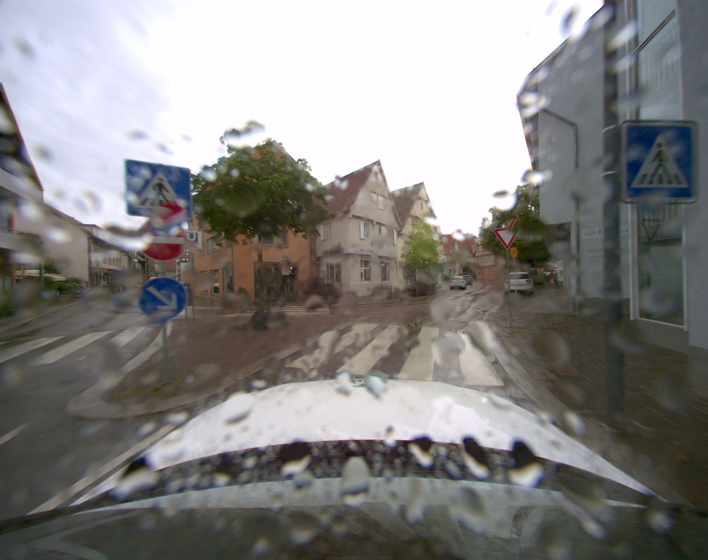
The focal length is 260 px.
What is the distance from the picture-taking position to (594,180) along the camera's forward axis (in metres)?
2.85

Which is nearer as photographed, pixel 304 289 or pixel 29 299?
pixel 29 299

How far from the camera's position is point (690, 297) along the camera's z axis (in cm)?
371

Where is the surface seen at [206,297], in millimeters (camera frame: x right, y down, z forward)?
(-2262, 280, 3927)

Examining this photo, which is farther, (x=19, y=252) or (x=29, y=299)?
(x=19, y=252)

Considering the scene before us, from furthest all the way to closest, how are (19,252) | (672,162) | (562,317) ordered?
(19,252) → (562,317) → (672,162)

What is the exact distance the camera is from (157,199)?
146 inches

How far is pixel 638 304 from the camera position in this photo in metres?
6.00

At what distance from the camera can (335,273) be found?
72.7ft

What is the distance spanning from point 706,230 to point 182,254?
7145 millimetres

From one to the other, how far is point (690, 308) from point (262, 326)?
9112 millimetres

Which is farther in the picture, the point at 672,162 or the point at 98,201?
the point at 98,201

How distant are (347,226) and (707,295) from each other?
60.1 ft

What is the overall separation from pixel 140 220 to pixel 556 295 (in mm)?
20221

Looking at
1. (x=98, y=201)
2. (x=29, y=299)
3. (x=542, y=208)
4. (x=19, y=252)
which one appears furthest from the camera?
(x=19, y=252)

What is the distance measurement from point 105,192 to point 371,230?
2000 centimetres

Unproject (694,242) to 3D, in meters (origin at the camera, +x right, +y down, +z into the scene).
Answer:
(4.57, -0.48, 3.61)

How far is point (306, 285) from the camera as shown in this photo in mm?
22453

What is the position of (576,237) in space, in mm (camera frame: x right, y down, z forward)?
(8051, -1487, 9813)

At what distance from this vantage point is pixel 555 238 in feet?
48.2

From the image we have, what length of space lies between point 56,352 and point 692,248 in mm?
11978

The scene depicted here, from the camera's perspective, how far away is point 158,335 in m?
7.81

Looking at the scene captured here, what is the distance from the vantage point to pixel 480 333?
7.41 metres
